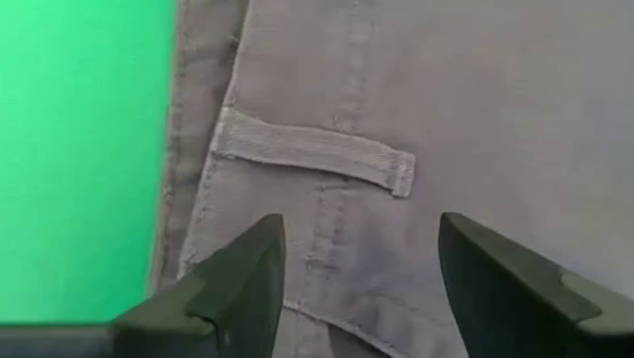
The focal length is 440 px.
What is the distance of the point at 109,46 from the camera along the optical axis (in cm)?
14.6

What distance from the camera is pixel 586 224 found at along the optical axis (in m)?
0.15

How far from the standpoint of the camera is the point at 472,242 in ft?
0.28

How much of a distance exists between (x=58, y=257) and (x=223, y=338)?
0.10 meters

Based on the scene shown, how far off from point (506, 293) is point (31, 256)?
12.9cm

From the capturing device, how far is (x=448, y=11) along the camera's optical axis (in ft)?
0.51

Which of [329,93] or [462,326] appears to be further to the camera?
[329,93]

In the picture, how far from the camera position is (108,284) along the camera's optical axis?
0.13 meters

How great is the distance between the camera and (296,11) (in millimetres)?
147

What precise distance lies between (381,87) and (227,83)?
0.05 m

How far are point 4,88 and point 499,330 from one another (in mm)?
153

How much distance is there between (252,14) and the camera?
0.474 feet

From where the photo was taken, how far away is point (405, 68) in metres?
0.15

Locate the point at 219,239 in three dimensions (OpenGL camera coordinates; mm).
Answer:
(-28, -17, -126)

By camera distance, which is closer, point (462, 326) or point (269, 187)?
point (462, 326)

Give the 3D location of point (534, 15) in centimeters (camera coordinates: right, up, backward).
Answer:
(8.3, 6.2, -16.3)

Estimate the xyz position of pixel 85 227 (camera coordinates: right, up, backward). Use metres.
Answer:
(-0.071, -0.015, -0.135)

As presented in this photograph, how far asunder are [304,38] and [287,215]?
0.197 ft

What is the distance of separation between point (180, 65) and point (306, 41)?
0.04 metres

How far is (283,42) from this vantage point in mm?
144
